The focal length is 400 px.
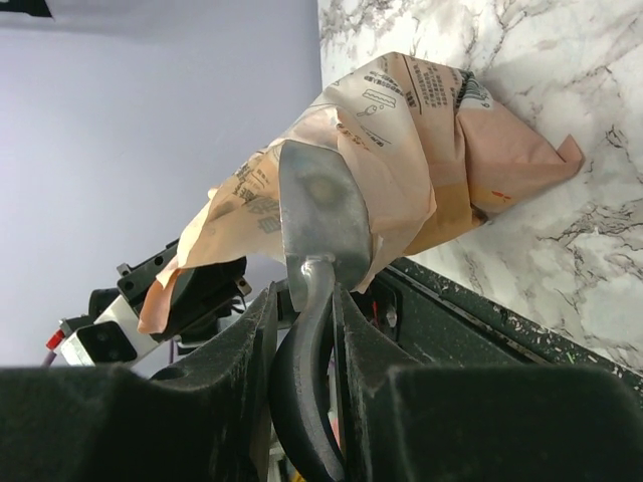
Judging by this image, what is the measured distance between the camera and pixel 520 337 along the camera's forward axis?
300 mm

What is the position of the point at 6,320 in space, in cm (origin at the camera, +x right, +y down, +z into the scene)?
(-61.8, 15.1, 75.8)

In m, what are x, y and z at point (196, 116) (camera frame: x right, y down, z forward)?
(-0.247, -0.244, 0.760)

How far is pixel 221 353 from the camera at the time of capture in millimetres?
86

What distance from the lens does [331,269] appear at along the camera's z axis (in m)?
0.16

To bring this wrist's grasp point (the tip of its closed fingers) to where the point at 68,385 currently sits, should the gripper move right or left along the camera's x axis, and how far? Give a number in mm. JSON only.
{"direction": "left", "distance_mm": 16}

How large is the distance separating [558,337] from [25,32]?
89.6 centimetres

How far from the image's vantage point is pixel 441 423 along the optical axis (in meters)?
0.03

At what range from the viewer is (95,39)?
2.293 feet

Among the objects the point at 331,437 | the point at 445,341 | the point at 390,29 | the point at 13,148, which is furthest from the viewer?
the point at 13,148

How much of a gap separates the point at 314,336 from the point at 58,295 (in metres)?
0.83

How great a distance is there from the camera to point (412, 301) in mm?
473

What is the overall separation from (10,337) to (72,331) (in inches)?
24.37

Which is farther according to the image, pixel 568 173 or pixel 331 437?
pixel 568 173

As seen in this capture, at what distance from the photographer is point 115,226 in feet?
2.52

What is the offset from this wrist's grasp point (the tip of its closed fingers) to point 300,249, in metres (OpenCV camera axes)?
(-0.004, -0.017, 0.016)

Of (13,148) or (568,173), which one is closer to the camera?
(568,173)

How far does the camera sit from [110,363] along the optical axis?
314 millimetres

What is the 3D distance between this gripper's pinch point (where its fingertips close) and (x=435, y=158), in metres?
0.12

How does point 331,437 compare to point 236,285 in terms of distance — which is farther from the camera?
point 236,285

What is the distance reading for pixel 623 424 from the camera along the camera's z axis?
3.1 cm

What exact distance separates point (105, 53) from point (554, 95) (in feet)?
2.48

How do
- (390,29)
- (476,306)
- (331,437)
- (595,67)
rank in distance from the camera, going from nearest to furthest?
(331,437)
(595,67)
(476,306)
(390,29)

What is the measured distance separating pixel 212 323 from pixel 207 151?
1.461 feet

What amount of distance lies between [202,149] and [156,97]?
4.85 inches

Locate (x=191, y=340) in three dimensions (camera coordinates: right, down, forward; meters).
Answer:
(-0.156, 0.115, 0.463)

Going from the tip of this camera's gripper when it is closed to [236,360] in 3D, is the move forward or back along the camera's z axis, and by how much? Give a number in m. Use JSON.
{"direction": "back", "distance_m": 0.068}
